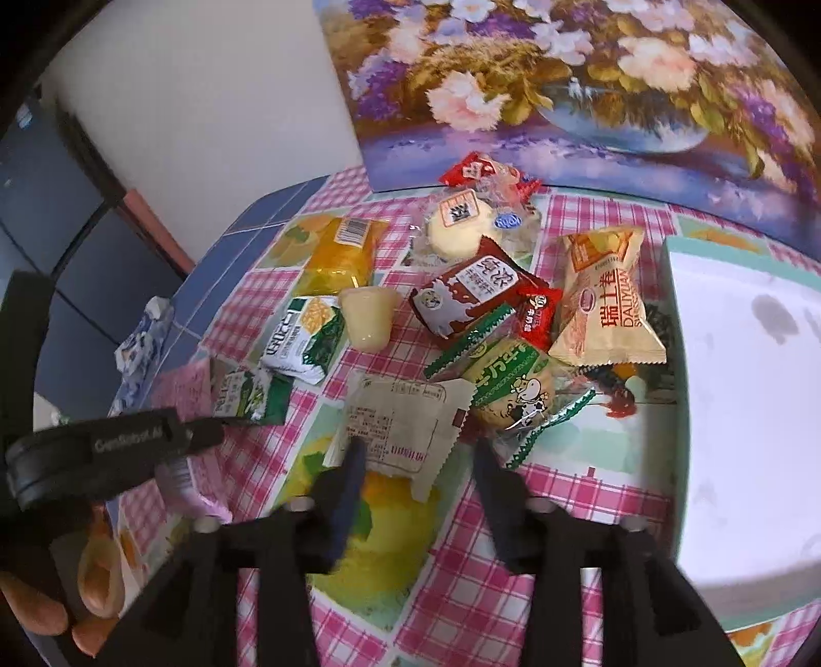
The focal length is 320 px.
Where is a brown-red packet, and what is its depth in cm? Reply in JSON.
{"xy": [467, 297], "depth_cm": 19.0}
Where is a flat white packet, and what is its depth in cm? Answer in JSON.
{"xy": [405, 426], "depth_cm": 16.2}
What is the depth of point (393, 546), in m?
0.150
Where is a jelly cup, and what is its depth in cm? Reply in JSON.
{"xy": [367, 316], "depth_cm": 20.7}
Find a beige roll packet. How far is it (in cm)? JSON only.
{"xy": [606, 303], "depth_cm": 14.2}
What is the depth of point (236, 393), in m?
0.223
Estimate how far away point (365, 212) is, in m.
0.348
